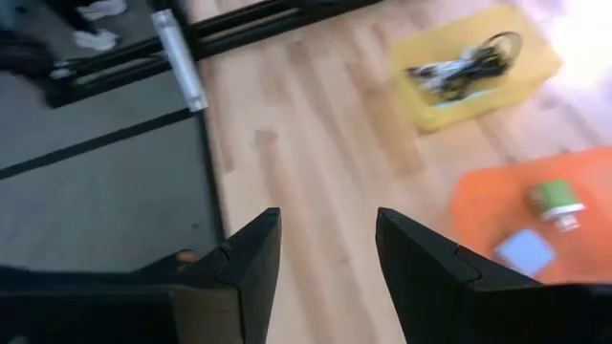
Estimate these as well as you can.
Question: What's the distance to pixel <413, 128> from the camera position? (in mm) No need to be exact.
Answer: 431

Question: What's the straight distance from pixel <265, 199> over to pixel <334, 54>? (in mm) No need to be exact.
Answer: 264

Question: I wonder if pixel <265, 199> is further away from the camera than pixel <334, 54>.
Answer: Nope

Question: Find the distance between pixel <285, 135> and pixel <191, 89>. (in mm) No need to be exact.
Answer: 168

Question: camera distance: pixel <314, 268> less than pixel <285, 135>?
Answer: Yep

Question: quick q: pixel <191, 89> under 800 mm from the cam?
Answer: Yep

